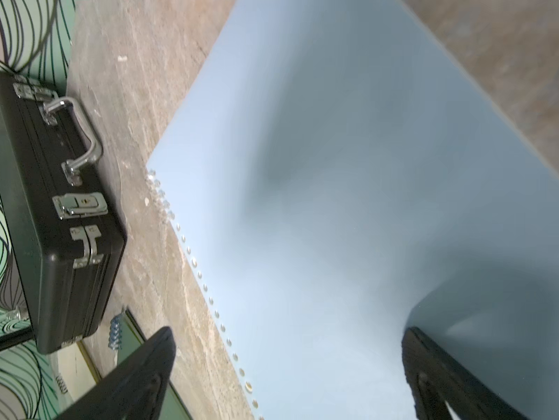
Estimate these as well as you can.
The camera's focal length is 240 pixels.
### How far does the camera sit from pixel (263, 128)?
That's 13.8 centimeters.

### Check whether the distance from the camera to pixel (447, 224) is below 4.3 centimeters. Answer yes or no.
No.

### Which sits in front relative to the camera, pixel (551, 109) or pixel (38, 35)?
Pixel (551, 109) is nearer.

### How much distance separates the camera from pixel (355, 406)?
Pixel (355, 406) sits about 11.9 centimeters away.

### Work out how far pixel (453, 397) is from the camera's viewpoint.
It's 6.8 centimeters away.

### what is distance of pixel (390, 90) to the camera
Estimated at 9.7 centimeters.

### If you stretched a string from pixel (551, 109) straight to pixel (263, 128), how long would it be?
Somewhere around 11.6 centimeters.

